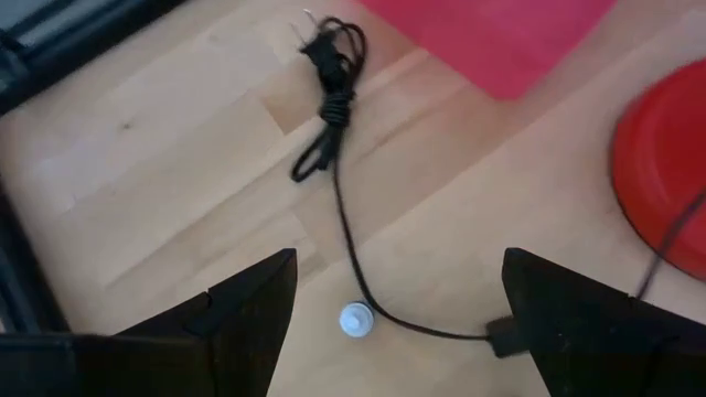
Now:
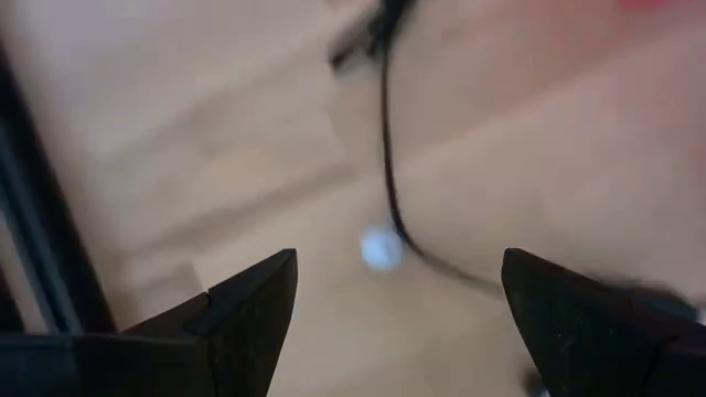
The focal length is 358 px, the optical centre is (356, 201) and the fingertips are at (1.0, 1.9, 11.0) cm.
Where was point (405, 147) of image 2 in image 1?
[362, 233]
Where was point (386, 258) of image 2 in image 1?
[362, 328]
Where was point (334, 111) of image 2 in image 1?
[301, 212]
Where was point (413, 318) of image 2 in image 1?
[394, 376]
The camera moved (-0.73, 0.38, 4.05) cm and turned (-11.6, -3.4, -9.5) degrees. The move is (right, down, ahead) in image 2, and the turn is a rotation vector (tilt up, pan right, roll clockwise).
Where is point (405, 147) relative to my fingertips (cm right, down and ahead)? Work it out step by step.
Match in image 1: (362, 233)
Lens distortion: small
With the camera's turn undone = (362, 233) rotated by (11.6, 3.4, 9.5) degrees = (384, 163)
Disparity in x = 384 - 405 = -21 px
Pixels from centre = 384 - 356 = 28 px
Depth = (focal length * move right - pixels from centre * move ahead) / disparity = (358 * (-0.73) - 28 * 4.05) / (-21) = (-261.34 - 113.4) / (-21) = -374.74 / (-21) = 17.8 cm
Right of the camera = (x - centre x) * depth / focal length = (405 - 356) * 17.8 / 358 = 2.4 cm
Down from the camera = (y - centre y) * depth / focal length = (147 - 201) * 17.8 / 358 = -2.7 cm
Offset = (right, down, depth) - fingertips = (2.4, -2.7, 17.8) - (1.0, 1.9, 11.0) = (1.4, -4.6, 6.8) cm
Between the fingers? no
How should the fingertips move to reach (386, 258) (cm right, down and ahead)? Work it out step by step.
Match in image 1: (362, 328)
Lens distortion: small
With the camera's turn undone = (362, 328) rotated by (11.6, 3.4, 9.5) degrees = (368, 252)
Disparity in x = 368 - 386 = -18 px
Pixels from centre = 368 - 356 = 12 px
Depth = (focal length * move right - pixels from centre * move ahead) / disparity = (358 * (-0.73) - 12 * 4.05) / (-18) = (-261.34 - 48.6) / (-18) = -309.94 / (-18) = 17.2 cm
Right of the camera = (x - centre x) * depth / focal length = (386 - 356) * 17.2 / 358 = 1.4 cm
Down from the camera = (y - centre y) * depth / focal length = (258 - 201) * 17.2 / 358 = 2.7 cm
Offset = (right, down, depth) - fingertips = (1.4, 2.7, 17.2) - (1.0, 1.9, 11.0) = (0.4, 0.8, 6.2) cm
Between the fingers? no
